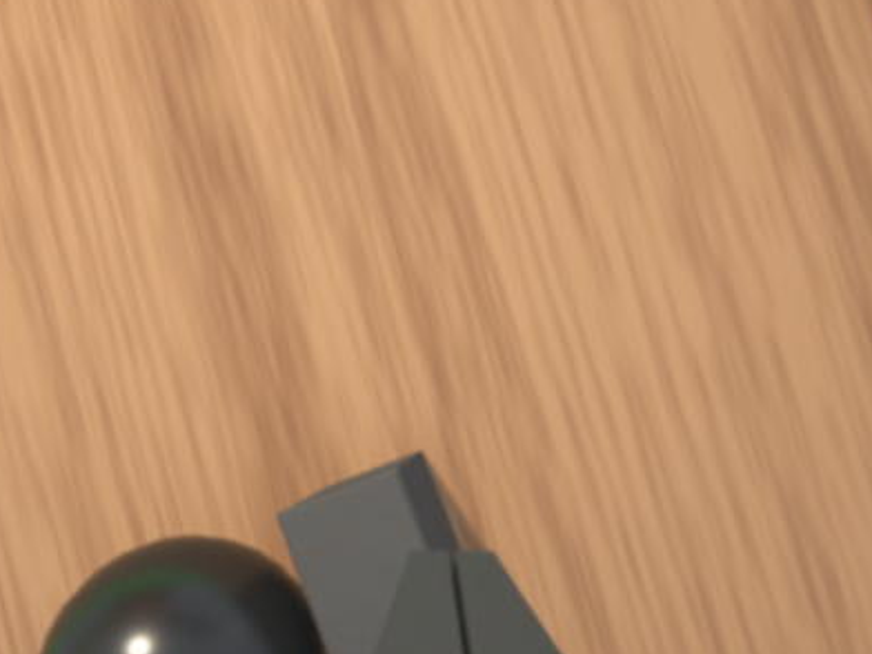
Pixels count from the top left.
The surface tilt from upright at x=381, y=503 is 90 deg.
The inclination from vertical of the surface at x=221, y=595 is 28 deg.
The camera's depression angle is 83 deg.
